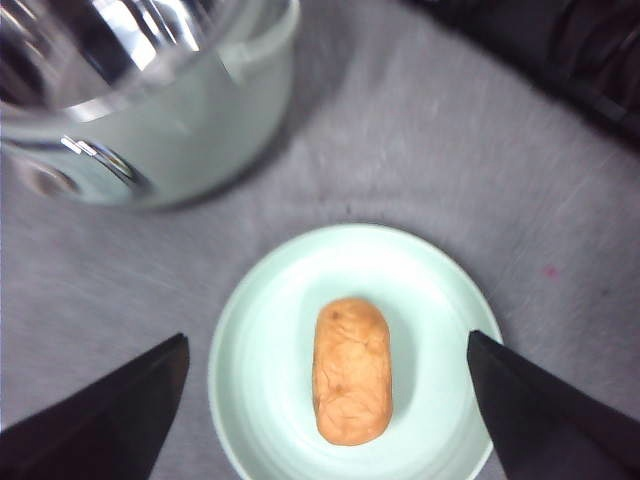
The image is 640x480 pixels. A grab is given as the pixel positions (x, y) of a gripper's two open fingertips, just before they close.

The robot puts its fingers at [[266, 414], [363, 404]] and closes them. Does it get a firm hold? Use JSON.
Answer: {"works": false, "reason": "finger_hits_object"}

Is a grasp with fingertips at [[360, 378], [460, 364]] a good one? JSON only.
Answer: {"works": false, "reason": "finger_hits_object"}

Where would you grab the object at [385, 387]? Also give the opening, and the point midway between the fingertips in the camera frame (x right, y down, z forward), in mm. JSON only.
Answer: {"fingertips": [[301, 369], [409, 367]], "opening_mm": 73, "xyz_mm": [17, 87, 305]}

